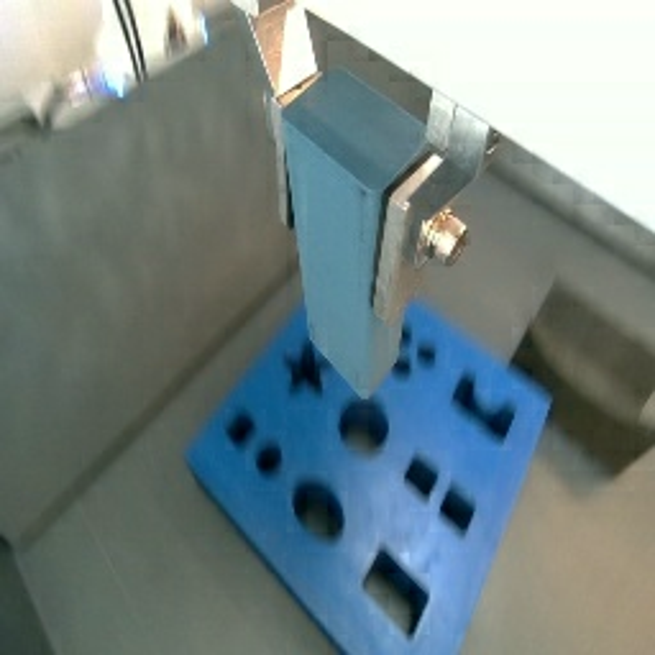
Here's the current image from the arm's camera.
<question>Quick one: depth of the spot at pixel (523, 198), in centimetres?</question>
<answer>Roughly 54.9 centimetres from the viewpoint.</answer>
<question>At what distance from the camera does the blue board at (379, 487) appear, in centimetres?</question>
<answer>It's about 31.6 centimetres away.</answer>
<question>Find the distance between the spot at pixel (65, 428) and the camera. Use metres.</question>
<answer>0.353 metres, roughly.</answer>
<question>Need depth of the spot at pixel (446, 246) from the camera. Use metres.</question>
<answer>That's 0.111 metres.</answer>
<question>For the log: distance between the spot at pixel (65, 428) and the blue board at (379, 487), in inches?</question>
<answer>It's about 10.9 inches.</answer>
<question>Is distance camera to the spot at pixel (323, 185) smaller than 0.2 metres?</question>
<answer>Yep.</answer>
